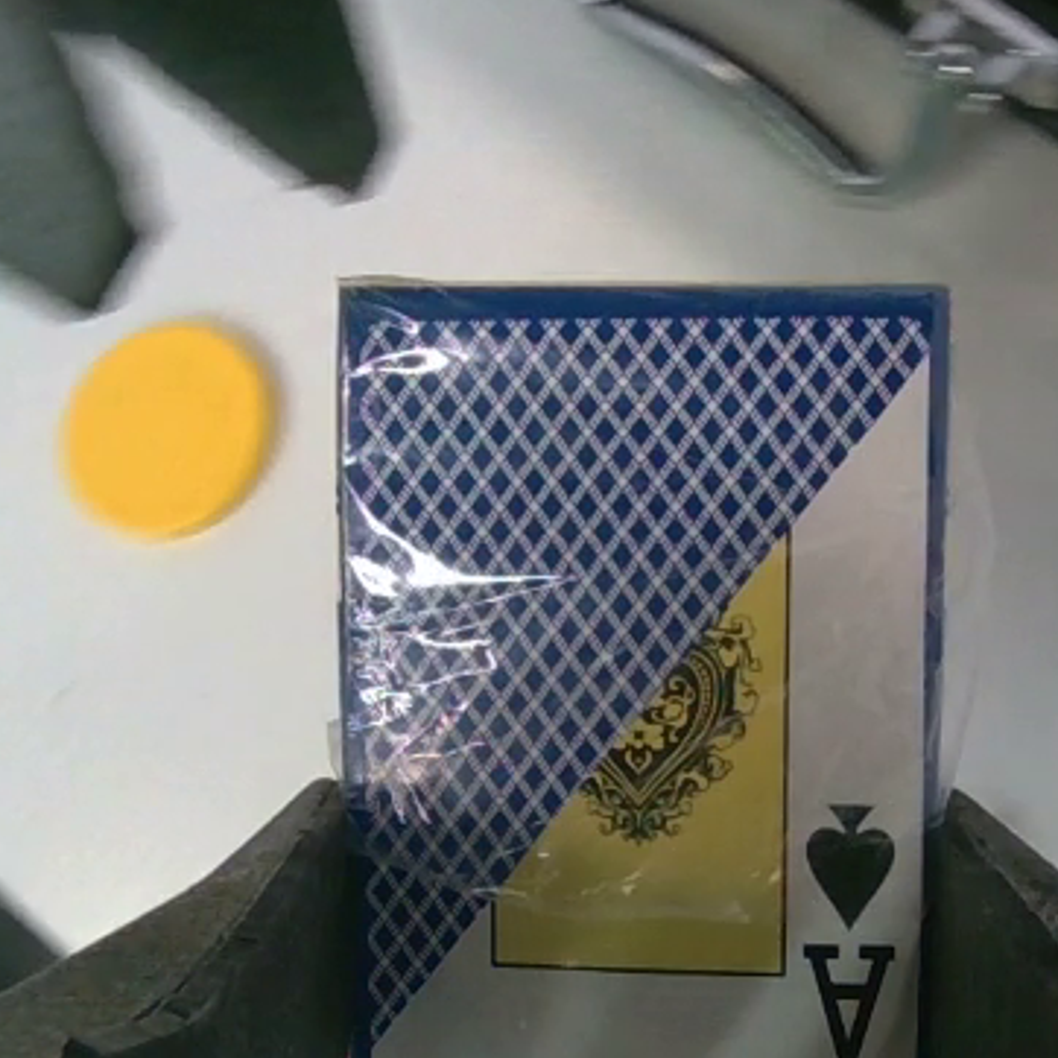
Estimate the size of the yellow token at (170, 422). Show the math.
Real size ≈ 4.9 cm
Edges: (118, 527), (216, 331)
Size in pixels = sqrt((216 - 118)^2 + (527 - 331)^2) = 219 px
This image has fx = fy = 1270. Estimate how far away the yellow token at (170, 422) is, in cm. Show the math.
Depth = focal length * real size / size in pixels = 1270 * 4.9 / 219 = 28.4 cm
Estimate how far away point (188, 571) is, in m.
0.274
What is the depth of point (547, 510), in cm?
13.1
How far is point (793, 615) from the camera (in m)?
0.129
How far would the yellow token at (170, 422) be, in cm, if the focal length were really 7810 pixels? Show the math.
Depth = focal length * real size / size in pixels = 7810 * 4.9 / 219 = 174.7 cm
